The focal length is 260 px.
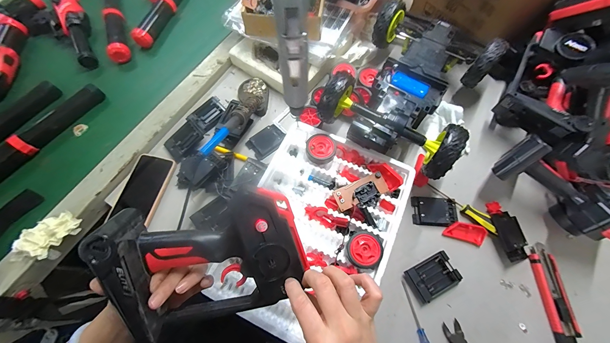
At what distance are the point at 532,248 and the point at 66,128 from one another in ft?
3.056

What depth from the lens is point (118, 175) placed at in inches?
19.62

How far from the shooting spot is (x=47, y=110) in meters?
0.547

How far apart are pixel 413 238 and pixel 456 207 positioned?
0.351 feet

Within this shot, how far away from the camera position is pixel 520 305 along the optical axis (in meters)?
0.425

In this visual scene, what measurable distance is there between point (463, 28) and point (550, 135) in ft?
1.007

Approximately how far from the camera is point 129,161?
507mm

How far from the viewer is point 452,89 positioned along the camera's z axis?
58.6 cm

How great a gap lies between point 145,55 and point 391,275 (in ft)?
2.384

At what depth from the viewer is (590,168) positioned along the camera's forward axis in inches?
17.22

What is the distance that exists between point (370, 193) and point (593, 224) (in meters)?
0.323

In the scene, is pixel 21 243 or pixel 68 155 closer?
pixel 21 243

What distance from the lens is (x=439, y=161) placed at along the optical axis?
401 millimetres

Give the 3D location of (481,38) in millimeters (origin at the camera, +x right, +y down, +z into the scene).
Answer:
(399, -301, 580)

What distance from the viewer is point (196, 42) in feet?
2.076

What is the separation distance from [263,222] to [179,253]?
0.297ft

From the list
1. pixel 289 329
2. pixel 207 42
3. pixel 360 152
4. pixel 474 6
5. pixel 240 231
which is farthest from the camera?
pixel 207 42

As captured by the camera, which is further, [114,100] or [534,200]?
[114,100]

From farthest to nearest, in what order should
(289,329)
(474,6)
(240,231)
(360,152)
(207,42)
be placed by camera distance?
(207,42)
(474,6)
(360,152)
(289,329)
(240,231)

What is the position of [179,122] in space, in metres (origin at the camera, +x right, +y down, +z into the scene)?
(-0.272, -0.106, 0.554)

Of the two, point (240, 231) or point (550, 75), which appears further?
point (550, 75)

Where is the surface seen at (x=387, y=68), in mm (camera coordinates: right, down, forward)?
(165, -207, 513)

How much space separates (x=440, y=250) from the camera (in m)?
0.446
